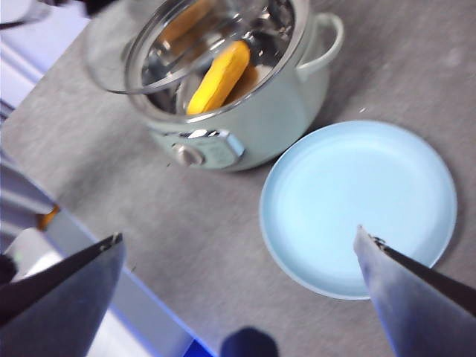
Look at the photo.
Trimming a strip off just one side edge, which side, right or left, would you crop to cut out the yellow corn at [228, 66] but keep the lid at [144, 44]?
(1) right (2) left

(1)

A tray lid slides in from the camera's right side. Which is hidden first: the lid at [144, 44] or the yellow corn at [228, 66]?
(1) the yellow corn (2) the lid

(1)

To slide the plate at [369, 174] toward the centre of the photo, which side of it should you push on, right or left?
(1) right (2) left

(1)

